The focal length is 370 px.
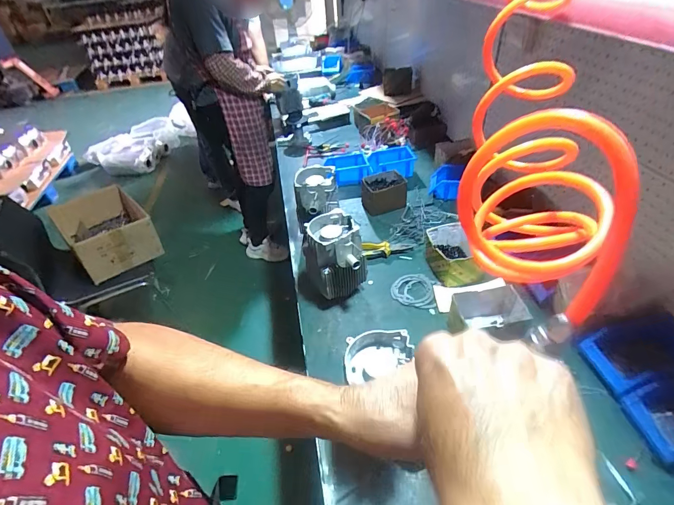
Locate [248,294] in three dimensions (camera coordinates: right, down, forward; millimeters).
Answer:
(-514, 243, 2129)

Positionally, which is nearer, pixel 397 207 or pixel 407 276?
pixel 407 276

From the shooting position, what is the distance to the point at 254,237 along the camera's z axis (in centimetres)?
220.8

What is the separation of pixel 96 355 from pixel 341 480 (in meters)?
0.531

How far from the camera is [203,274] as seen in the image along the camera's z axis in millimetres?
2292

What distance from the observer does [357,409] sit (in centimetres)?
29.8

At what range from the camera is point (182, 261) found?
234.6cm

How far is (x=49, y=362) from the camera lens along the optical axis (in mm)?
242

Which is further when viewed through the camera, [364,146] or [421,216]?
[364,146]

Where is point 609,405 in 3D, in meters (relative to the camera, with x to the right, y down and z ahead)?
(0.524, 0.294, 0.707)

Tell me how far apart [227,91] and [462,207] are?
4.564ft

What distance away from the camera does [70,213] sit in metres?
1.650

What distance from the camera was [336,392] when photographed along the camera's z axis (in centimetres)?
31.1

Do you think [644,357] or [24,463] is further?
[644,357]

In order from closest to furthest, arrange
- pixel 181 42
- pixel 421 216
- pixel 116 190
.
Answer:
1. pixel 421 216
2. pixel 181 42
3. pixel 116 190

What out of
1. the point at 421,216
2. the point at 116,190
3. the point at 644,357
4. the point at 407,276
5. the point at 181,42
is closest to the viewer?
the point at 644,357

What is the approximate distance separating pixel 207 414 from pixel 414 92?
6.418 feet

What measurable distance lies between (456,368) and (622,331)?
736mm

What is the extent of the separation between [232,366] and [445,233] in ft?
2.722

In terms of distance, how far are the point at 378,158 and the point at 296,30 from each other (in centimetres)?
147.2

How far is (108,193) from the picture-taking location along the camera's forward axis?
1.695 meters

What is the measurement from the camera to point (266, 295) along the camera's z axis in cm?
207.9

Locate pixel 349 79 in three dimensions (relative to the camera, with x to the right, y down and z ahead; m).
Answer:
(0.076, -1.032, 2.194)
